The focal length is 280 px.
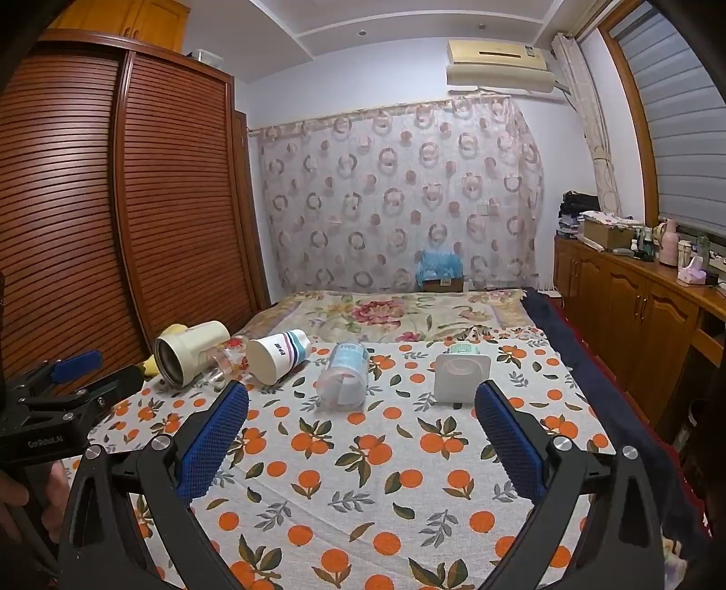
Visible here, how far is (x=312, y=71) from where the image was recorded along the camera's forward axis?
1784 mm

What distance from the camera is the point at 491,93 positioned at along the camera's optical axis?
1525 millimetres

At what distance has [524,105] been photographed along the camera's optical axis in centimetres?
149.6

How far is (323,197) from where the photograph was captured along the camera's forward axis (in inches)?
84.49

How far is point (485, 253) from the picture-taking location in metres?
1.980

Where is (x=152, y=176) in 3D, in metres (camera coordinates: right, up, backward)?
(-0.800, 0.491, -0.757)

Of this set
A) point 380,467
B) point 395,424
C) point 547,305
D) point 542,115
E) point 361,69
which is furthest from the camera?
point 361,69

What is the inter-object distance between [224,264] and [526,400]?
134.0 cm

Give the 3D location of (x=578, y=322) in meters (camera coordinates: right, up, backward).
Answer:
(1.478, -0.118, -1.491)

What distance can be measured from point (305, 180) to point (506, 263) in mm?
1742

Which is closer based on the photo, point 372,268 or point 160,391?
point 160,391

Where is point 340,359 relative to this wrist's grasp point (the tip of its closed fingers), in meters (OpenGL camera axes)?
(-0.026, -0.027, -0.198)

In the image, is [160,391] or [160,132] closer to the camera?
[160,391]

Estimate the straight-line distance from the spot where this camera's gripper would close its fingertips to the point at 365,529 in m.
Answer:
0.145

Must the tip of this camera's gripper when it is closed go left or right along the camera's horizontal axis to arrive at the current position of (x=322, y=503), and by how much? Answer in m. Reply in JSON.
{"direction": "left", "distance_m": 0.035}

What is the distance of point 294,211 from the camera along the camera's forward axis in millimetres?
2229

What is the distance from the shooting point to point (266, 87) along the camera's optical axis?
1900mm

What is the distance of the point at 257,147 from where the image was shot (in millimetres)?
2088

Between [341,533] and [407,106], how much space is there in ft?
7.746

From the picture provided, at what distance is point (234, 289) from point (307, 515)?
130.8 centimetres

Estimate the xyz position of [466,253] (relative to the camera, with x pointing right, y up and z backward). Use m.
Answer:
(0.807, 0.402, -2.031)

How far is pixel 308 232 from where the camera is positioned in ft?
7.444

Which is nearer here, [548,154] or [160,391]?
[160,391]

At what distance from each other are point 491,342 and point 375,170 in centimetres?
192.6

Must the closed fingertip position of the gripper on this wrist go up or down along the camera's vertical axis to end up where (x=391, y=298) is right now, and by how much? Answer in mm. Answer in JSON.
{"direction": "up", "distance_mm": 72}

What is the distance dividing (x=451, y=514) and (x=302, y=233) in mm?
2322

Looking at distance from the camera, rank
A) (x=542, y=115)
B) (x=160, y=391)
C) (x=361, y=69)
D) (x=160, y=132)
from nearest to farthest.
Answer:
(x=160, y=391) → (x=160, y=132) → (x=542, y=115) → (x=361, y=69)
